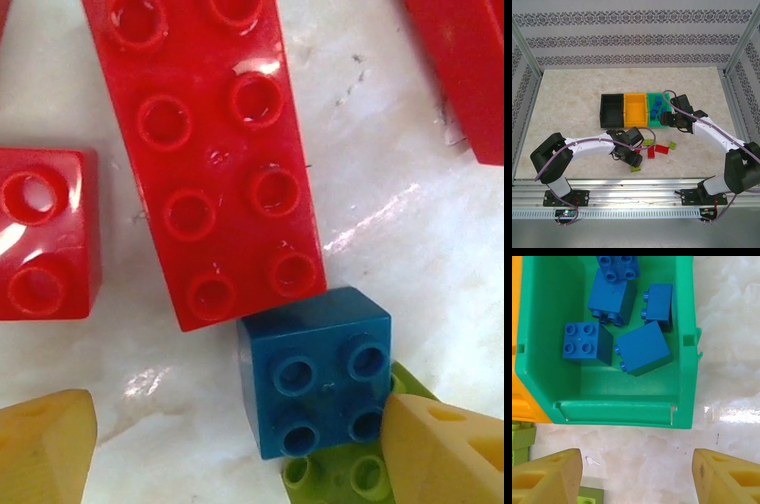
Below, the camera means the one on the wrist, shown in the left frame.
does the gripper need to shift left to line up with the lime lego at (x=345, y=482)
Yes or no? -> no
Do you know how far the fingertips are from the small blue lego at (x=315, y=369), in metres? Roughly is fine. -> 0.02 metres
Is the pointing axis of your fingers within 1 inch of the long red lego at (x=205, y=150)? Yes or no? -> no
